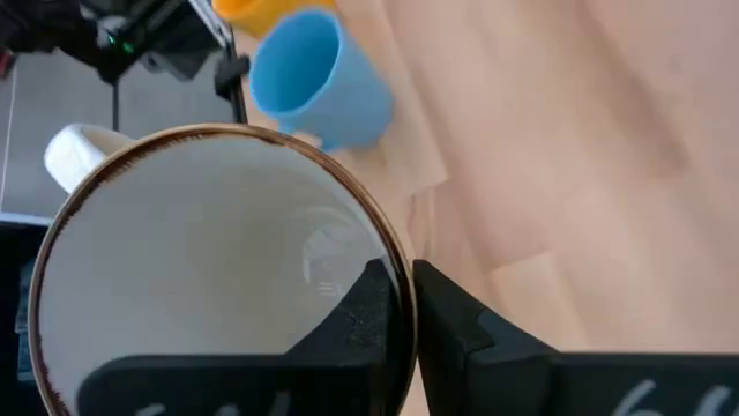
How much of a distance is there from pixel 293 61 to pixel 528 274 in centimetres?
24.7

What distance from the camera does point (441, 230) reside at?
0.294m

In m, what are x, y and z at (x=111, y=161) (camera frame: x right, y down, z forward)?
(-0.071, -0.014, 0.103)

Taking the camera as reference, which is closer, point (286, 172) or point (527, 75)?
point (286, 172)

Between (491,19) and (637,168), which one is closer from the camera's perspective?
(637,168)

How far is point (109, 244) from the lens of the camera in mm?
111

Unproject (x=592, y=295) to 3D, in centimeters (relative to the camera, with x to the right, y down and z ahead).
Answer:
(14.5, 5.4, 23.6)

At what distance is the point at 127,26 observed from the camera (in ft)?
1.978

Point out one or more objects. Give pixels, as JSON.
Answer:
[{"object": "handle", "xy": [71, 150]}]

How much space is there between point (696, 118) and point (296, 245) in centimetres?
25.4

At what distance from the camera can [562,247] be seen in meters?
0.249

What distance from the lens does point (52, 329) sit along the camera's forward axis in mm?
106

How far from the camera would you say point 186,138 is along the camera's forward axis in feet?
0.337

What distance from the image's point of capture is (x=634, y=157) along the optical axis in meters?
0.238

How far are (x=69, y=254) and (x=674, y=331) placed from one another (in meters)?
0.289

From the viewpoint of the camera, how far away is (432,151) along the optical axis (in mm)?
310

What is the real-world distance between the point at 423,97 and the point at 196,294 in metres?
0.257
